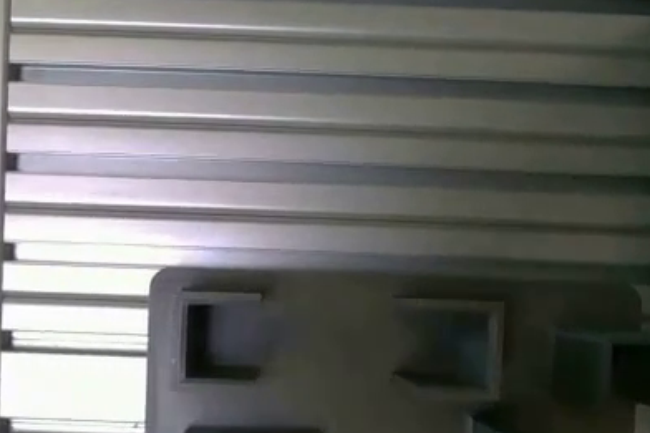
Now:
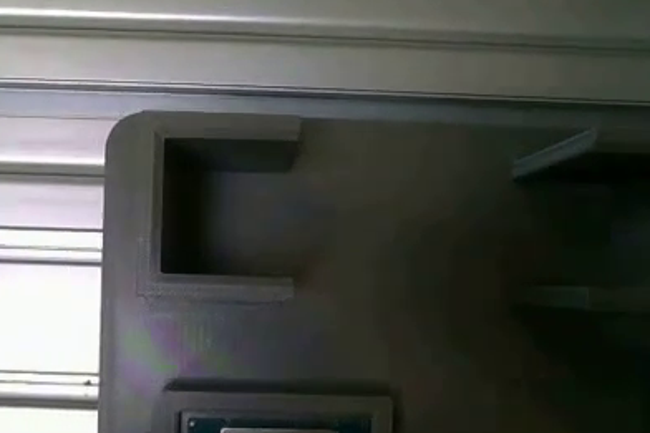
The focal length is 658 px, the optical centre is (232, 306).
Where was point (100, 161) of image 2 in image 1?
[145, 294]
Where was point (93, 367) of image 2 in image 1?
[141, 418]
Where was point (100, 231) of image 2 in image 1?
[144, 335]
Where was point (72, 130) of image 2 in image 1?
[127, 273]
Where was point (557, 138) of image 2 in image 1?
[422, 281]
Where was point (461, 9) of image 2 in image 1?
[366, 199]
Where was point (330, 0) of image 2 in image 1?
[285, 195]
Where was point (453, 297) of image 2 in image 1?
[358, 378]
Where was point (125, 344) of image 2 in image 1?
[160, 406]
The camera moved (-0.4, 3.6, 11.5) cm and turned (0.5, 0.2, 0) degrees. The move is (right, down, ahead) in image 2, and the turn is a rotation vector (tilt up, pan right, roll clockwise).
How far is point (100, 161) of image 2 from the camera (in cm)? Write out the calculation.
In image 1: (145, 294)
Lens distortion: small
Without the rotation = (145, 294) rotated by (-0.5, -0.2, 0) degrees = (143, 300)
Shift in y = 300 - 161 = 139 px
Pixels from centre = 300 - 306 = -6 px
Depth = (focal length · move down - pixels from centre · move ahead) / shift = (658 · 3.6 - (-6) · 11.5) / 139 = (2368.8 - (-69)) / 139 = 2437.8 / 139 = 17.5 cm
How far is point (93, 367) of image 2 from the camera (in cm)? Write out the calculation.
In image 1: (141, 418)
Lens distortion: small
Without the rotation = (141, 418) rotated by (-0.5, -0.2, 0) degrees = (139, 424)
Shift in y = 424 - 367 = 57 px
Pixels from centre = 424 - 306 = 118 px
Depth = (focal length · move down - pixels from centre · move ahead) / shift = (658 · 3.6 - 118 · 11.5) / 57 = (2368.8 - 1357) / 57 = 1011.8 / 57 = 17.8 cm
